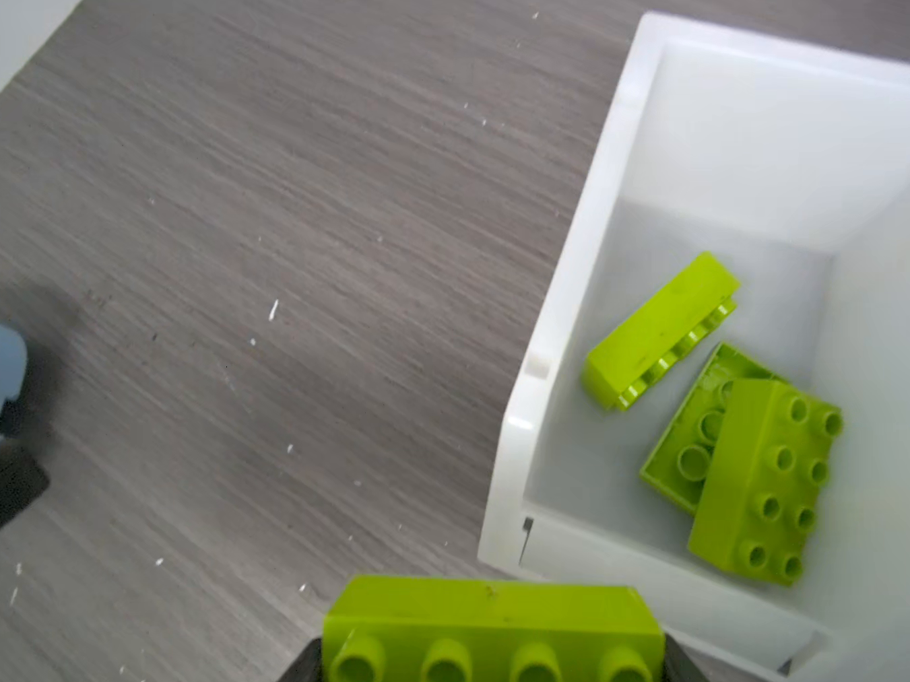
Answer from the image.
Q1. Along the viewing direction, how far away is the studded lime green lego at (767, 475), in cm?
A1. Around 15.6 centimeters.

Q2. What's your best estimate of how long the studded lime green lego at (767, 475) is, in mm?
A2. Around 63 millimeters.

